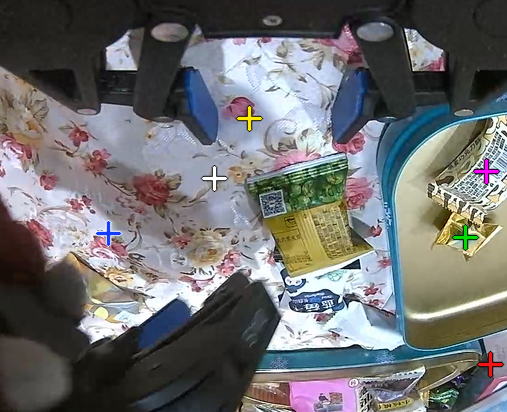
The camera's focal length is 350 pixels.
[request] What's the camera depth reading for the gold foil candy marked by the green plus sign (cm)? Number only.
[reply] 17.9
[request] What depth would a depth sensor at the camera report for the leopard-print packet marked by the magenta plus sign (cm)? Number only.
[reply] 14.7
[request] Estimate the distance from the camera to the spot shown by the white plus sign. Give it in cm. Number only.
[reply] 18.4
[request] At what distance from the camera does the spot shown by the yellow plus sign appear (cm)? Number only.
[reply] 16.1
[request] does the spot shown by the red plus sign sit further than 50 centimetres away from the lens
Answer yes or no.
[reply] No.
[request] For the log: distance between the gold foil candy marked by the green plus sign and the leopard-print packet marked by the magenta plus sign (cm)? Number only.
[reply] 4.9
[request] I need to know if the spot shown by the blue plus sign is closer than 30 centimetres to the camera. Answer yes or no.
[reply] Yes.
